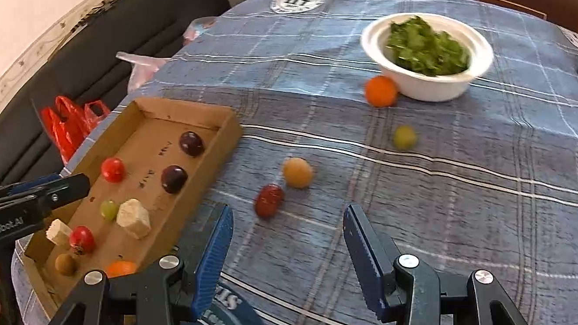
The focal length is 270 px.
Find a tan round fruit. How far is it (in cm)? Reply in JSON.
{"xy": [297, 170], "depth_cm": 22.6}
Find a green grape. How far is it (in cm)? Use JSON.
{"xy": [107, 209], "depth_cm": 24.6}
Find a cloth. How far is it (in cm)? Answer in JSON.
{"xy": [513, 182], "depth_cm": 17.4}
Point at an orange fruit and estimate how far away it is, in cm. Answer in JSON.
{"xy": [380, 91], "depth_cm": 25.7}
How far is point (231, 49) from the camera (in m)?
0.452
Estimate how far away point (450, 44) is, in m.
0.211
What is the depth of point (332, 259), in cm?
18.5
